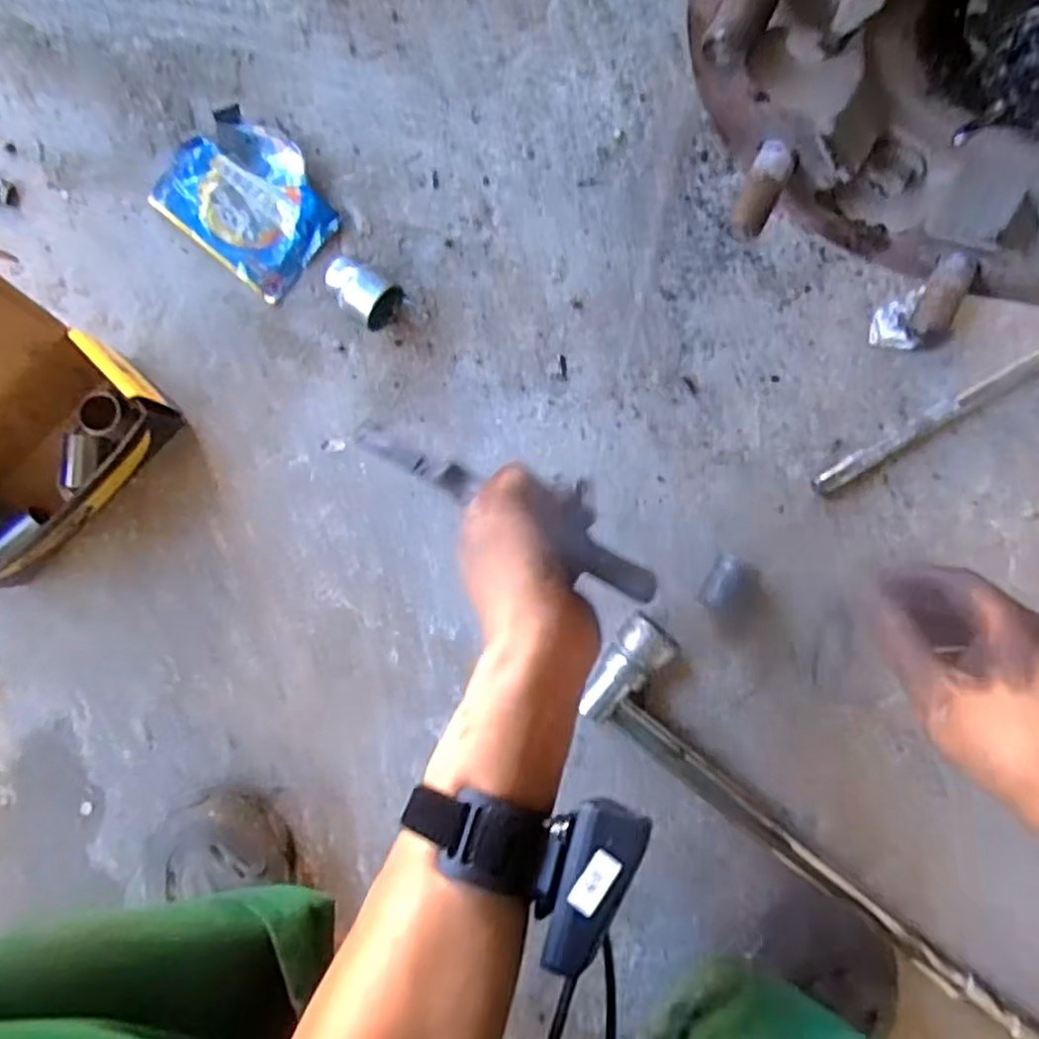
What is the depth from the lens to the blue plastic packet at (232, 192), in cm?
52.4
